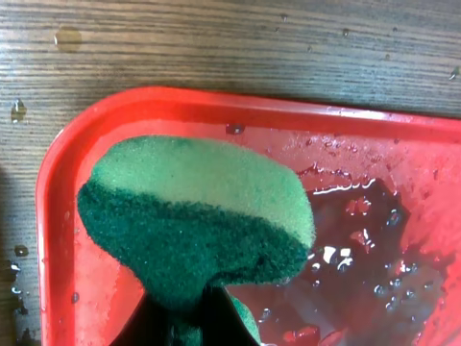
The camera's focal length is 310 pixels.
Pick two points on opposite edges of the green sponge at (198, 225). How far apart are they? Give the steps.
Real size ≈ 3.8 cm
Edges: (172, 136), (217, 286)
Size in pixels = √((217 - 172)² + (286 - 136)²) = 157 px
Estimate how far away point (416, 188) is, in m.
0.19
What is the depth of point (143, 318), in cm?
6.4
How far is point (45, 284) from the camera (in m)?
0.14
